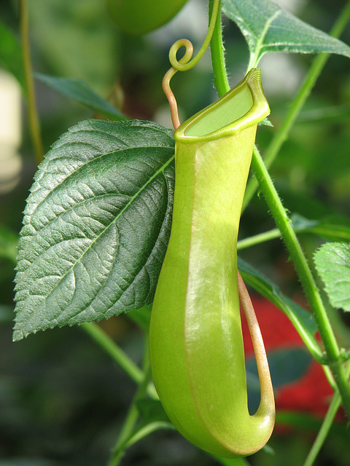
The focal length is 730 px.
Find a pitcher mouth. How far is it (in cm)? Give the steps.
Pixel: (227, 112)
Edges: (178, 141), (262, 91)
Apparent size = √((262 - 178)² + (141 - 91)²) = 98 px
True size ≈ 3.9 cm
Depth = focal length × true size / apparent size = 730 × 3.9 / 98 = 29.1 cm
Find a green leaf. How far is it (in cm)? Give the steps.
Pixel: (94, 225)
Edges: (48, 328), (140, 122)
Apparent size = √((140 - 48)² + (328 - 122)²) = 226 px
True size ≈ 8.6 cm
Depth = focal length × true size / apparent size = 730 × 8.6 / 226 = 27.8 cm
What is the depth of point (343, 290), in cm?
27.4
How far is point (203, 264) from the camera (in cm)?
25.9
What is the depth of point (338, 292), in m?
0.272
